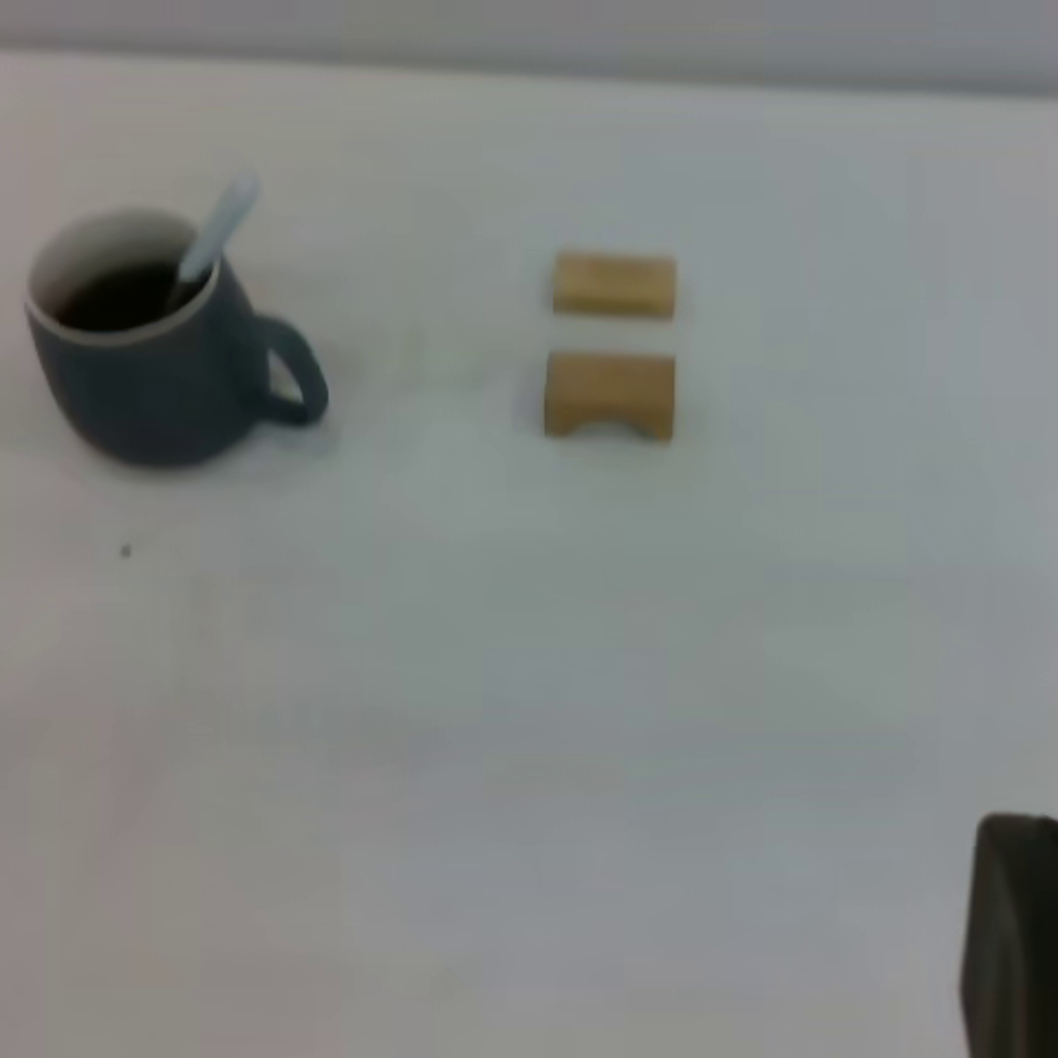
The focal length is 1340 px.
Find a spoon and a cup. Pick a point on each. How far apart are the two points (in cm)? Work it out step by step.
Spoon: pixel (199, 263), depth ≈ 58.2 cm
Cup: pixel (166, 391), depth ≈ 56.5 cm
Gap across the image ≈ 5.8 cm
Depth gap = 58.2 - 56.5 = 1.7 cm
Total distance = sqrt(gap across the image^2 + depth gap^2) = sqrt(5.8^2 + 1.7^2) = 6.0 cm
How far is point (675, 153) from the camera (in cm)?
76.2
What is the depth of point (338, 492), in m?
0.623
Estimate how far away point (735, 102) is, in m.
0.789
